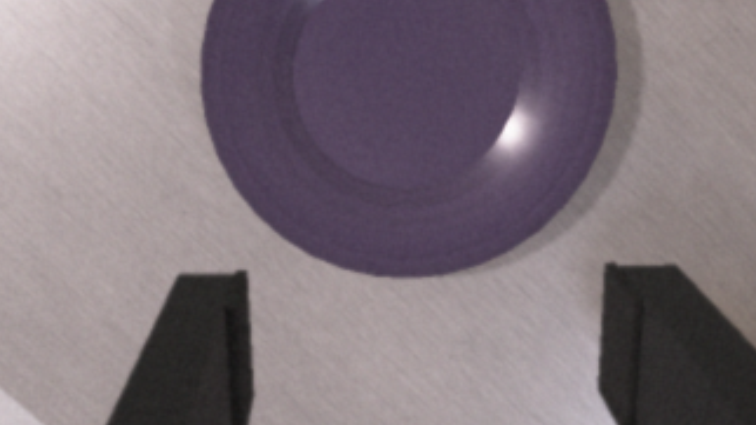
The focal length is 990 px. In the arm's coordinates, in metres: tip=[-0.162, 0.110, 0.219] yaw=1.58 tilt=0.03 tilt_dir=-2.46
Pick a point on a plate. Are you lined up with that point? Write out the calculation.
Plate: pixel (409, 69)
Where the gripper would land: (387, 86)
Gap right in the image: about 0.009 m
Gap up in the image: about 0.007 m
Image right, in the arm's axes = (cos(yaw), sin(yaw)) = (cos(1.58), sin(1.58)) = (-0.009, 1.000)
Image up, in the arm's axes = (-sin(yaw), cos(yaw)) = (-1.000, -0.009)
Move = gap right * image right + gap up * image up = 0.009 * (-0.009, 1.000) + 0.007 * (-1.000, -0.009) = (-0.007, 0.009) m
New position = tip + move = (-0.162, 0.110) + (-0.007, 0.009) = (-0.169, 0.119) m
Length of the move = sqrt((-0.007)^2 + 0.009^2) = 0.011 m
Lined up (within 0.02 m)? 0.011 < 0.02, so yes
